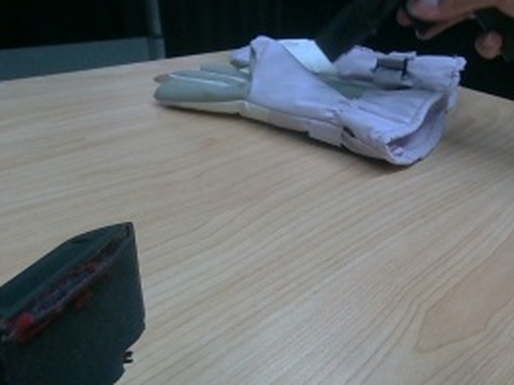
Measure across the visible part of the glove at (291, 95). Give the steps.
True size ≈ 24.4 cm
Endpoints: (167, 79), (445, 116)
Size in the image = √((445 − 167)² + (116 − 79)²) = 280 px
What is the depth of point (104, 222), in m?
0.229
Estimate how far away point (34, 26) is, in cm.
136.0
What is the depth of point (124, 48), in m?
1.610
